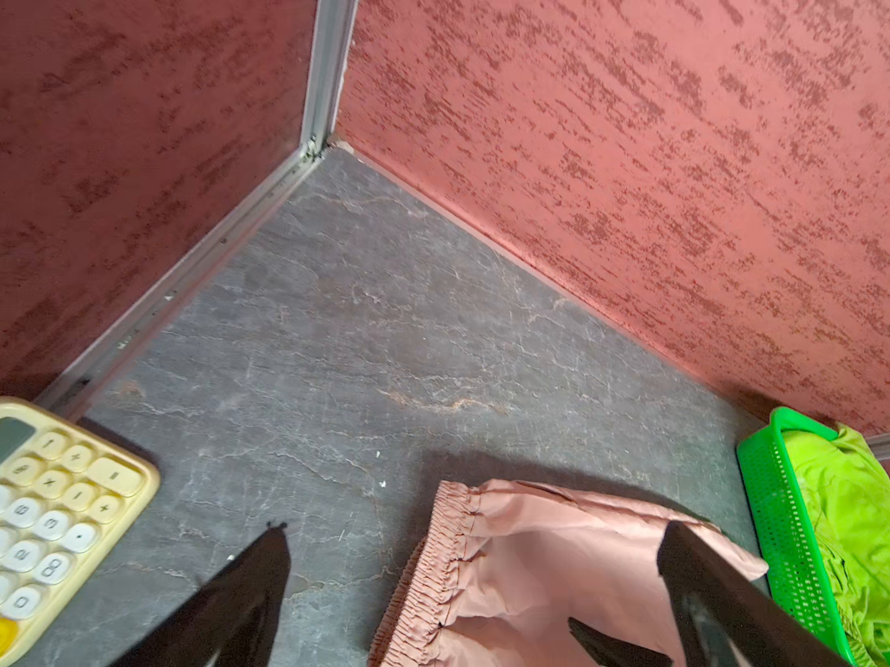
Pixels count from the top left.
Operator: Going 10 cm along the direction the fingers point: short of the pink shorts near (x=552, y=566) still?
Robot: Yes.
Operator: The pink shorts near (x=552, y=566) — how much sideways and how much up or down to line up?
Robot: That's 8.5 cm right and 29.9 cm down.
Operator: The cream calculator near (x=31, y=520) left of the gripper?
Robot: Yes.
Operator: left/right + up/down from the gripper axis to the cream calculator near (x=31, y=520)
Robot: It's 29.9 cm left and 13.4 cm down in the gripper's frame.
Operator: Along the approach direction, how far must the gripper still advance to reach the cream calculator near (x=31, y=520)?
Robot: The cream calculator near (x=31, y=520): 11.6 cm.
